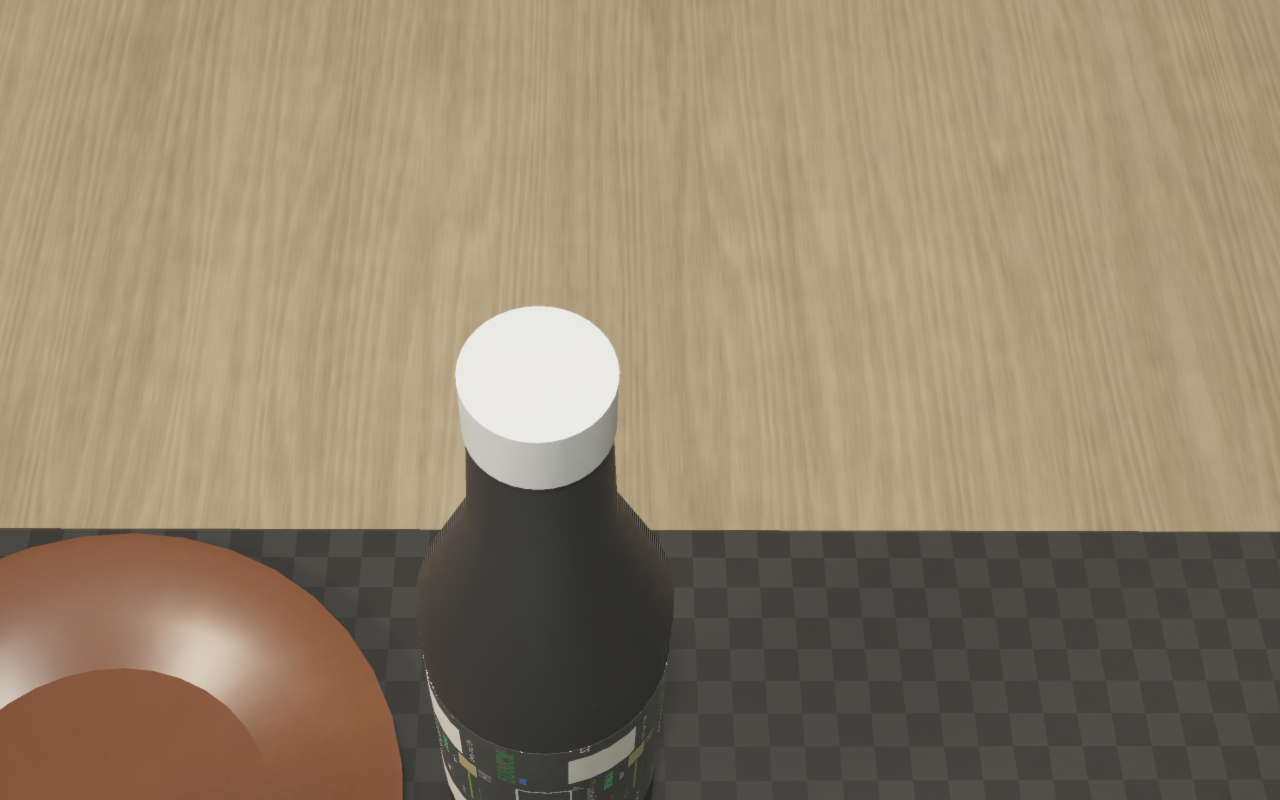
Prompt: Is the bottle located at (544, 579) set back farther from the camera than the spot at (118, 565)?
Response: No.

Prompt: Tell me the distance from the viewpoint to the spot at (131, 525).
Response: Approx. 152.9 centimeters.

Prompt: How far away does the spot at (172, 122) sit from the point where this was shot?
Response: Approx. 179.7 centimeters.

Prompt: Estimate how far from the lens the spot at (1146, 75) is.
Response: Approx. 188.5 centimeters.

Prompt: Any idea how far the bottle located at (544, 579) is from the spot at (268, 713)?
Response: Approx. 19.6 centimeters.

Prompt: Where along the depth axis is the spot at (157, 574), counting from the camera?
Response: Approx. 51.2 centimeters.

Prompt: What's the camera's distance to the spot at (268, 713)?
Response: Approx. 49.7 centimeters.

